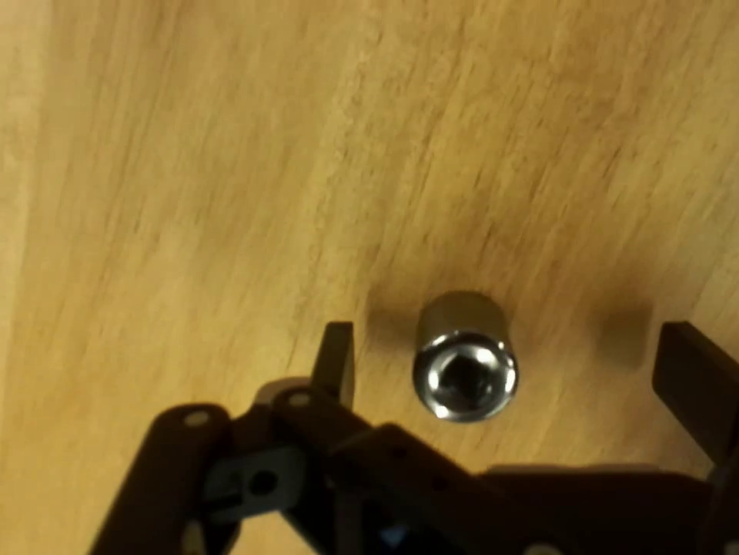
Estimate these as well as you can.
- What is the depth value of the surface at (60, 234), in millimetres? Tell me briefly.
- The estimated depth of the surface at (60, 234) from the camera is 176 mm.
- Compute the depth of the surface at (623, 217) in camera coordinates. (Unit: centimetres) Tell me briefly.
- The range from the camera to the surface at (623, 217) is 15.0 cm.
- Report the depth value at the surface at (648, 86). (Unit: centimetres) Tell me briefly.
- The z-distance from the camera to the surface at (648, 86) is 13.9 cm.
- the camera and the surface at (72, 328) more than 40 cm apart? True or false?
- False.
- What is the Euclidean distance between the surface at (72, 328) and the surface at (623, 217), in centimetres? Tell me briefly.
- The surface at (72, 328) and the surface at (623, 217) sit about 17.0 cm from each other.
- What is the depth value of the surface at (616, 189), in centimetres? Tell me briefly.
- The depth of the surface at (616, 189) is 14.8 cm.
